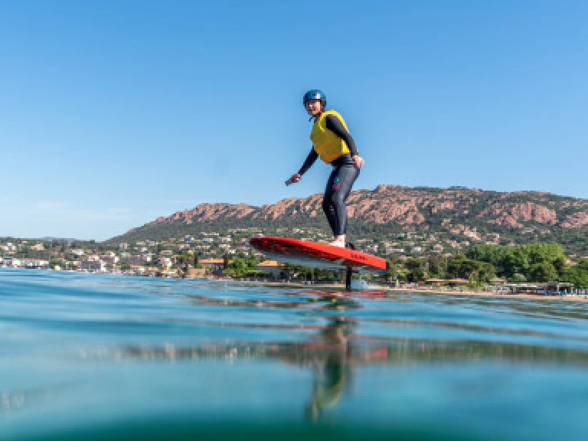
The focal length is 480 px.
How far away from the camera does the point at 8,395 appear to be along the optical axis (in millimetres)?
2611

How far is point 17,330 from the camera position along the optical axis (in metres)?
4.75

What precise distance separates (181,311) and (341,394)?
4.69m

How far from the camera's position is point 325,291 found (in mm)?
15130

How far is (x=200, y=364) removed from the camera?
359 centimetres

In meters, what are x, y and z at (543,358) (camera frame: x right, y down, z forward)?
(2.41, 1.35, 4.73)

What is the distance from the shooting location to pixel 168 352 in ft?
13.0

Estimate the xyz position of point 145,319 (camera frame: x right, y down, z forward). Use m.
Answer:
(-1.88, 1.27, 6.00)

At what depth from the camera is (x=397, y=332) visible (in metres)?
5.92

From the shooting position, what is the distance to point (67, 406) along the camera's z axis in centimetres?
251

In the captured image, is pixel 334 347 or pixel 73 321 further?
pixel 73 321

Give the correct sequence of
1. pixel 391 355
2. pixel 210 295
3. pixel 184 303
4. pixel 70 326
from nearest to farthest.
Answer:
pixel 391 355 → pixel 70 326 → pixel 184 303 → pixel 210 295

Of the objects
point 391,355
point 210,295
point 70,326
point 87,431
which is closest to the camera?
point 87,431

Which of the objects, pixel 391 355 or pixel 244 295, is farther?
pixel 244 295

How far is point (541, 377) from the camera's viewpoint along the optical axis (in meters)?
3.84

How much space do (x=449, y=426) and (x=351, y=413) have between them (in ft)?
1.71

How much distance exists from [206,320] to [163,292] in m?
6.18

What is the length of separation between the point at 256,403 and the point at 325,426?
0.47m

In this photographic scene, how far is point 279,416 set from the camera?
2.55m

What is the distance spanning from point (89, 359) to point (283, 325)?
9.32 feet

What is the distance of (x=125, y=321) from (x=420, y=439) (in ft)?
13.9

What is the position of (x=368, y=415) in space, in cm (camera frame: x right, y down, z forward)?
(41, 108, 264)

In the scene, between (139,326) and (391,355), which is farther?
(139,326)
